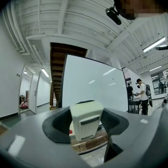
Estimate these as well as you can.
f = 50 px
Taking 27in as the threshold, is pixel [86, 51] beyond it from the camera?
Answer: Yes
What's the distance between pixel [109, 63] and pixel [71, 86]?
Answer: About 113.3in
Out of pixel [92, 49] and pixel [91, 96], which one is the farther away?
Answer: Pixel [92, 49]
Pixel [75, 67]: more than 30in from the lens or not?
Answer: No
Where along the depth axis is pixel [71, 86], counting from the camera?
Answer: About 19.5in
